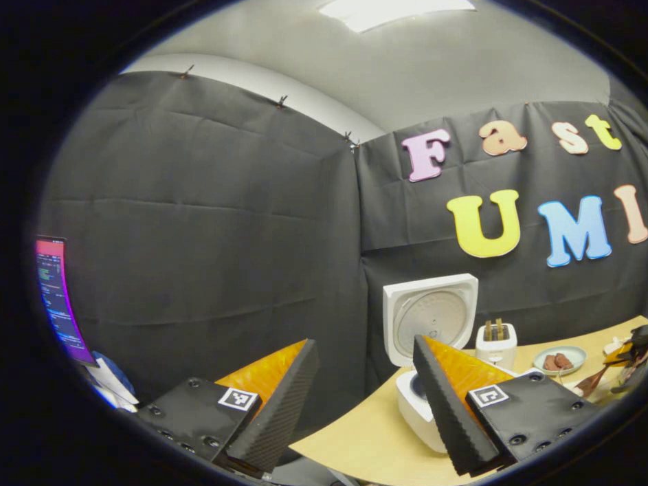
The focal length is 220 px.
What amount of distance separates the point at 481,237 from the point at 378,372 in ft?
3.352

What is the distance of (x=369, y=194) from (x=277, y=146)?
2.145 ft

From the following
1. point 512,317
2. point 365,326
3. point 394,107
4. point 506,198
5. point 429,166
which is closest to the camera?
point 512,317

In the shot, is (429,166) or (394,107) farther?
(394,107)

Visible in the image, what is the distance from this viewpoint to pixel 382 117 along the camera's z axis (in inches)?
104.36

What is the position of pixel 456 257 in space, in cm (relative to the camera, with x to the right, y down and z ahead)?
(59.6, 7.5, 86.0)

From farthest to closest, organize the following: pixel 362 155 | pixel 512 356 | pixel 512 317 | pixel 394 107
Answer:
1. pixel 394 107
2. pixel 362 155
3. pixel 512 317
4. pixel 512 356

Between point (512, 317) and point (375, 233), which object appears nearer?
point (512, 317)

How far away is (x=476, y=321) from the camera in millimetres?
742

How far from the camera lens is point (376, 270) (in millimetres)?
1173

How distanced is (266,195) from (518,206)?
109.3 centimetres

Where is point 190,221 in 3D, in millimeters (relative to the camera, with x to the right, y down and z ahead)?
(-448, -81, 627)

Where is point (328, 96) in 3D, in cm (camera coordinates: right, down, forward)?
(-3.8, -219.8, 231.0)

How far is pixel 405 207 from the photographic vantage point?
1106 millimetres

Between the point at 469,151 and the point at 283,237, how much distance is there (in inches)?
40.77

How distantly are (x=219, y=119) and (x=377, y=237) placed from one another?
1.069 m

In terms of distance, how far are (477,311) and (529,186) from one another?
693 mm

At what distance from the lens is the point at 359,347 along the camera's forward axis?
107.9 centimetres

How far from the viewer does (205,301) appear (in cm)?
62.0

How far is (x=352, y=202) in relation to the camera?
1315 mm

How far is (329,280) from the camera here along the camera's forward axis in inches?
41.58

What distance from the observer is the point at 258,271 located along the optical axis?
0.797 meters

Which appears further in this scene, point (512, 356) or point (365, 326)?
point (365, 326)
